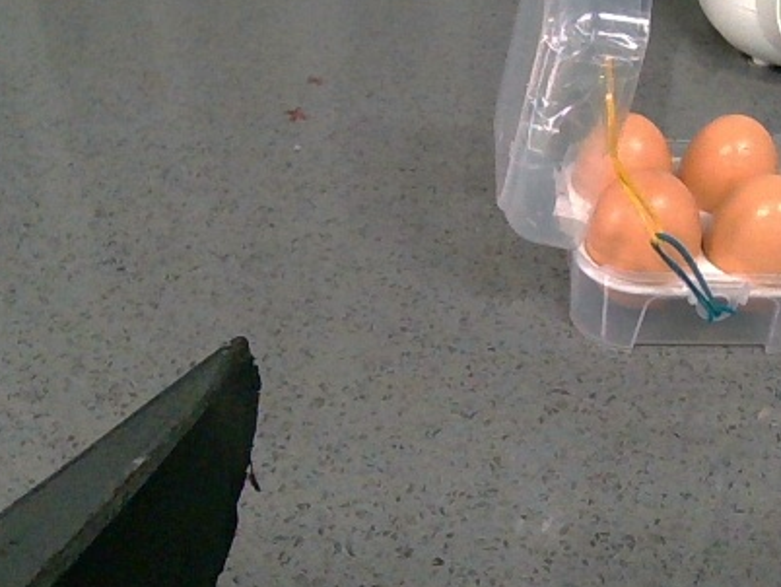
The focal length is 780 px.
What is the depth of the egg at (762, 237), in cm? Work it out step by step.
True size ≈ 3.7 cm
Edge pixels: (762, 175), (762, 275)
Size in the image = 275 - 175 = 100 px
Distance from the camera = focal length × true size / size in the image = 780 × 3.7 / 100 = 28.9 cm
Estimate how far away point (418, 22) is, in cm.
60.8
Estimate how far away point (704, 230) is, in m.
0.29
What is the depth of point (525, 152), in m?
0.26
